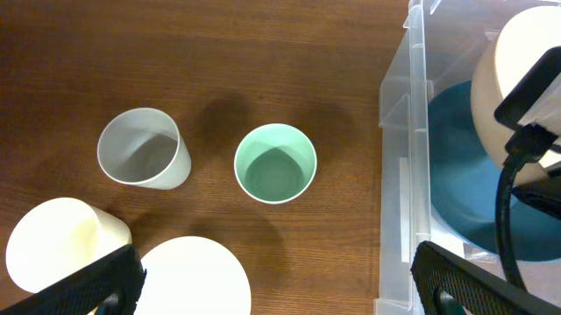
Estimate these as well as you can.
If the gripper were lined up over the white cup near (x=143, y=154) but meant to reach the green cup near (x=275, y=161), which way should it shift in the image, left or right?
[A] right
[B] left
A

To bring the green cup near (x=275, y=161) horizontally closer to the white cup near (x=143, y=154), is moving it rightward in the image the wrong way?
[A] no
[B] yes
B

